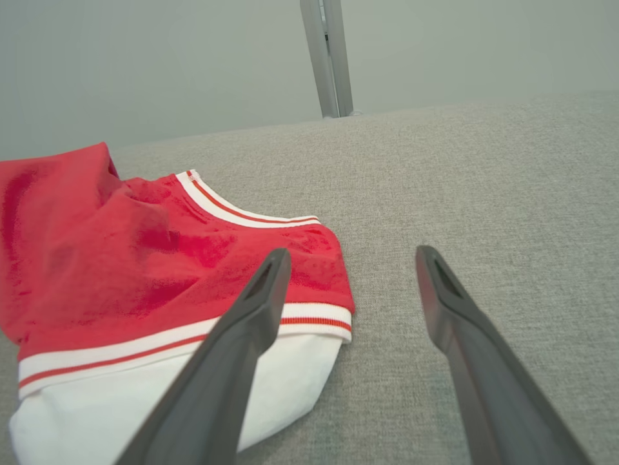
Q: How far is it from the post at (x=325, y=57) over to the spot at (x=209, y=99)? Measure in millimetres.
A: I'd say 268 mm.
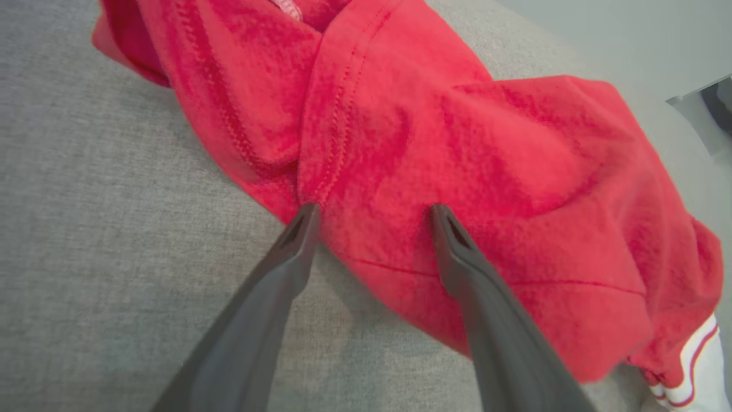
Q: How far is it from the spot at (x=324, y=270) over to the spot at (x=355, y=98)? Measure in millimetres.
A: I'd say 69 mm.
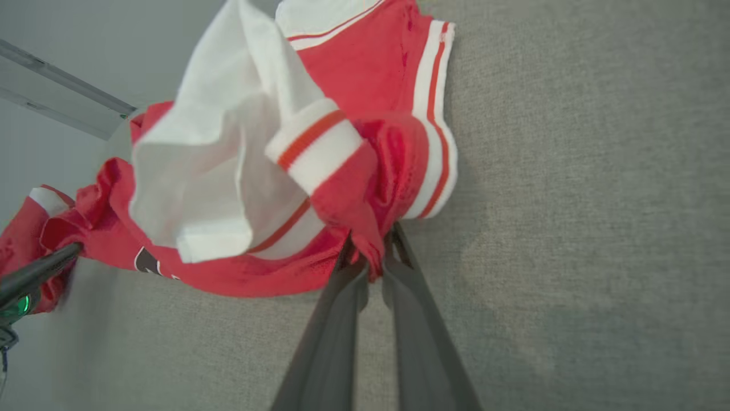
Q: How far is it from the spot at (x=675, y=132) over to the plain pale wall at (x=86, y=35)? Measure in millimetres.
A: I'd say 1036 mm.
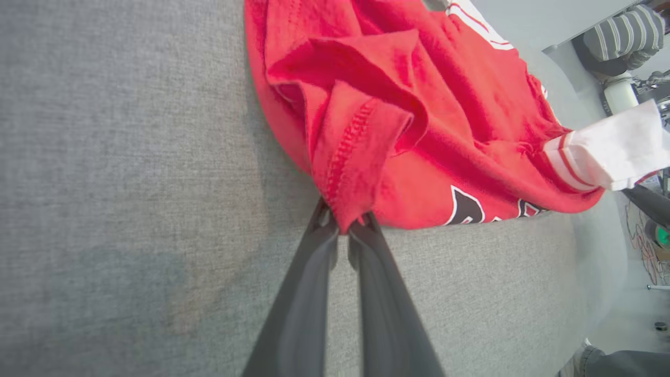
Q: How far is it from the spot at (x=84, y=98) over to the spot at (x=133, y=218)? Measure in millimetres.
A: I'd say 50 mm.
